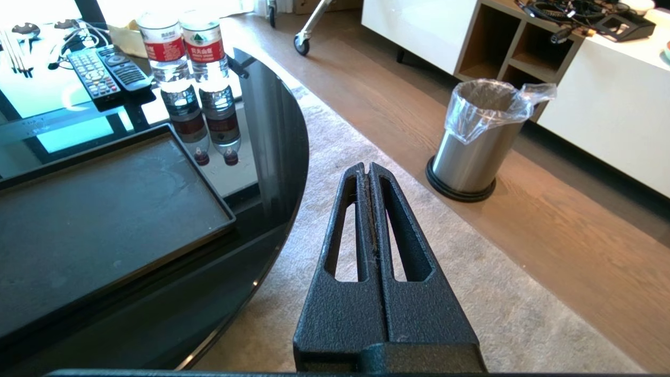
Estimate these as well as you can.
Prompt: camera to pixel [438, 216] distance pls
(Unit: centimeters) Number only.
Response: 105.2

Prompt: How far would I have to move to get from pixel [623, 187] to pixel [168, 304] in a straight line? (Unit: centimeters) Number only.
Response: 143.0

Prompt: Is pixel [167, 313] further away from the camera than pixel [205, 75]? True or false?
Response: False.

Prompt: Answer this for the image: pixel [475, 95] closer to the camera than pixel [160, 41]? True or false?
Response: False.

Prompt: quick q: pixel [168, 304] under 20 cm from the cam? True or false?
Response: False.

